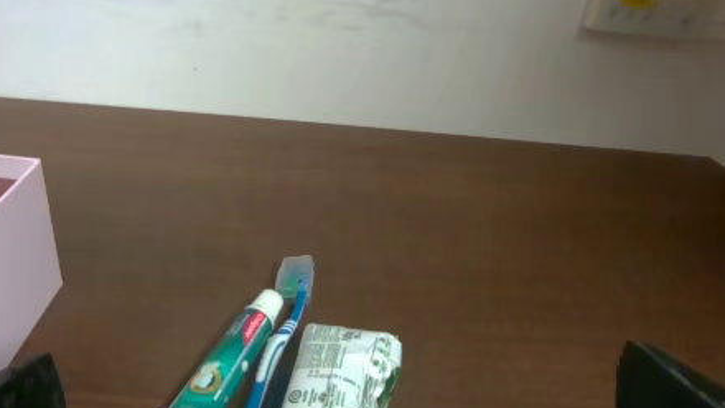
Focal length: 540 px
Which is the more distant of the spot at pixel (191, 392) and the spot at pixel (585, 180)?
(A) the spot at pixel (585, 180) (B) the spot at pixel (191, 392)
A
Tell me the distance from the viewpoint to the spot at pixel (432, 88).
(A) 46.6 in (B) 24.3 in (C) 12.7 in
B
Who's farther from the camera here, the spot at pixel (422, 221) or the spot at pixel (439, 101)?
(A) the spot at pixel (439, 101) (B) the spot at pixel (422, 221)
A
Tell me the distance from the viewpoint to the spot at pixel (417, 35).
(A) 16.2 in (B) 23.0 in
B
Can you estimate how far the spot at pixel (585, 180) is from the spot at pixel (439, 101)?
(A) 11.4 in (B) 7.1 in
B
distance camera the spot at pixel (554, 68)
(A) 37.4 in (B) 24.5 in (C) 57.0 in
B
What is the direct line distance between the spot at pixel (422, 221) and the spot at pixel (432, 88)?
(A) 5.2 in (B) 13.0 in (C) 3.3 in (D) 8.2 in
D
